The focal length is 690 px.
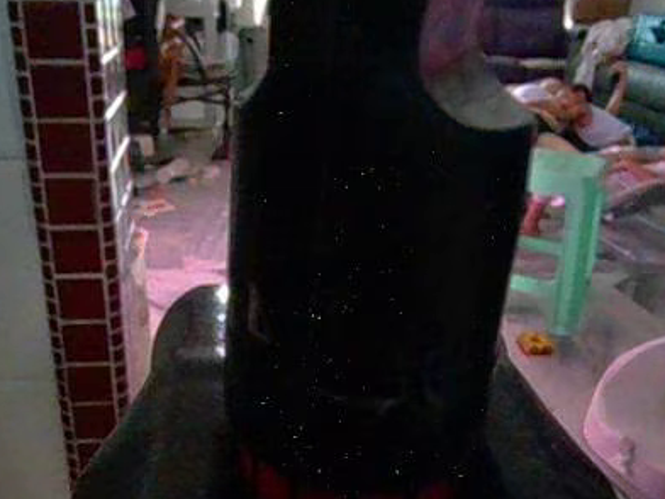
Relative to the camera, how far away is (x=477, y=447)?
6.4 centimetres

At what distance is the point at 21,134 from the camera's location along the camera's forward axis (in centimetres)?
60.3

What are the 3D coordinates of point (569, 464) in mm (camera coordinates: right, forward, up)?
(21, 63, -19)

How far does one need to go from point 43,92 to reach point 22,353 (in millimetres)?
275

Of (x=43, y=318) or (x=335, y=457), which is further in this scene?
(x=43, y=318)

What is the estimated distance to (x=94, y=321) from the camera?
2.244 ft

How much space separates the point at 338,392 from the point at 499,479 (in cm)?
1.7

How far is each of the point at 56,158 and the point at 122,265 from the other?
141mm

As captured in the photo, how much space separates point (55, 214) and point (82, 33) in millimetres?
169

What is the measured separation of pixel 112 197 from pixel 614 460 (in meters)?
1.07

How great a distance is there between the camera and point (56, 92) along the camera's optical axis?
0.59m

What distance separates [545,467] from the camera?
0.06 meters

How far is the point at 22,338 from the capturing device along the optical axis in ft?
2.24

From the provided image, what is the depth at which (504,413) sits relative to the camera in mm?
67

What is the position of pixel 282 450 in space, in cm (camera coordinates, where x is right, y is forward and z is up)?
(-0.4, 5.8, -1.7)

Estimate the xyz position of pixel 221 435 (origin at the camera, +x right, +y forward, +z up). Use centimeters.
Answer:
(-1.0, 6.2, -1.7)

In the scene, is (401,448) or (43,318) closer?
(401,448)

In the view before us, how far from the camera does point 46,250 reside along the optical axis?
650 millimetres

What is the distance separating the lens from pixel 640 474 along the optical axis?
125.0 cm

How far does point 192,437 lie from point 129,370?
0.72 m
